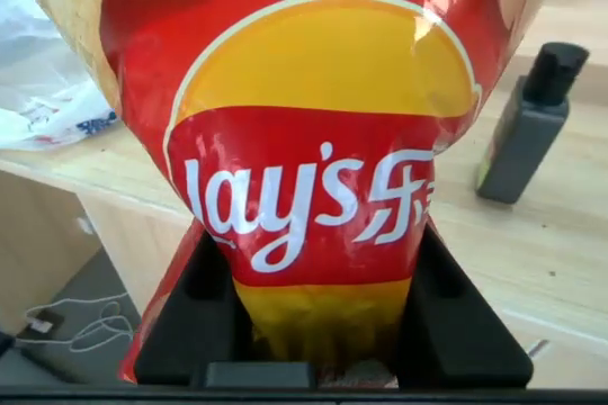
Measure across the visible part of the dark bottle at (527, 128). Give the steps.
Physical size ≈ 13.3 cm
Endpoints: (493, 200), (568, 44)
Apparent size = sqrt((568 - 493)^2 + (200 - 44)^2) = 173 px
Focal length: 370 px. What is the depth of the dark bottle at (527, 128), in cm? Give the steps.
Distance from the camera = focal length * physical size / apparent size = 370 * 13.3 / 173 = 28.4 cm
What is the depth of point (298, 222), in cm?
7.0
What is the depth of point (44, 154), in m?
0.417
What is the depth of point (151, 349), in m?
0.070
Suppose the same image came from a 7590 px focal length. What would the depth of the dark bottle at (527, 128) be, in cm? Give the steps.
Distance from the camera = focal length * physical size / apparent size = 7590 * 13.3 / 173 = 583.5 cm
